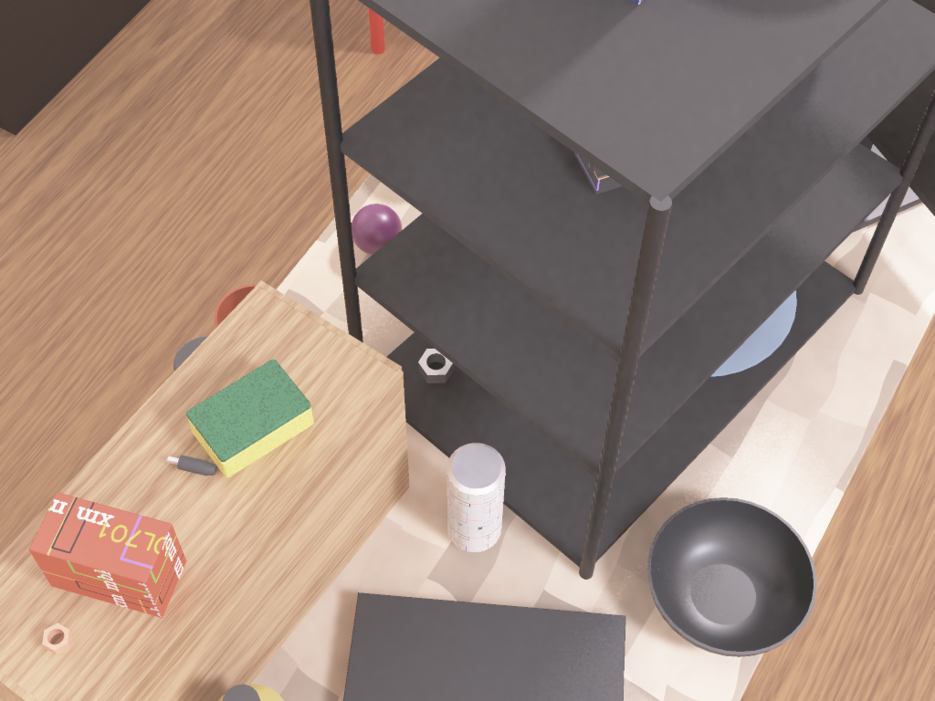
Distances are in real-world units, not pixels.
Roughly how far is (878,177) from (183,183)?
1541 millimetres

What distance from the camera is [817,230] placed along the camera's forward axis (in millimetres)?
1340

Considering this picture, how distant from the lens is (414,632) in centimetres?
131.1

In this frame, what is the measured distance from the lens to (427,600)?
1328 millimetres

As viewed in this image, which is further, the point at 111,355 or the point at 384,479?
the point at 111,355

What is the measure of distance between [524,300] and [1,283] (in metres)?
1.473

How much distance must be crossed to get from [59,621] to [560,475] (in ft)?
1.714

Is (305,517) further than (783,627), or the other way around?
(783,627)

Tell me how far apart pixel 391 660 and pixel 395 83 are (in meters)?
1.650

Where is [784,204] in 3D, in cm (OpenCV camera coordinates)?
(25.1, -11.6, 111.5)

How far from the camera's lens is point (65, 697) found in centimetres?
106.9

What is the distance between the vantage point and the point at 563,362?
4.131 feet

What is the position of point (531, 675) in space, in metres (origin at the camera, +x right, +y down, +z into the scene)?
(0.059, 0.297, 1.290)

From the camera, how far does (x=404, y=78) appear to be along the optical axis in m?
2.744

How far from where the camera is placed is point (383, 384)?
1.218m

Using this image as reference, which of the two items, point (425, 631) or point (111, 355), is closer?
point (425, 631)

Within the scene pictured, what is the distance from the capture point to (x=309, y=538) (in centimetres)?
124.2
